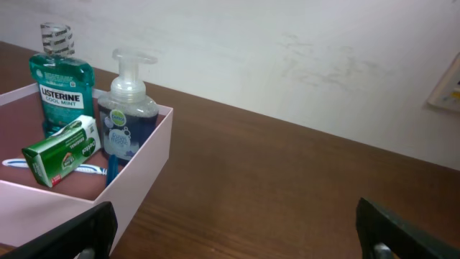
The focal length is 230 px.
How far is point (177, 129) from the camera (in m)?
0.474
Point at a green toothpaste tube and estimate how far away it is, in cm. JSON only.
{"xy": [54, 155], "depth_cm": 27.6}
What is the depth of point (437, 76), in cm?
51.0
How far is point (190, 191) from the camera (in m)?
0.335
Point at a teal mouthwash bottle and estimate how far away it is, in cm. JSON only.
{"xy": [62, 74], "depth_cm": 29.9}
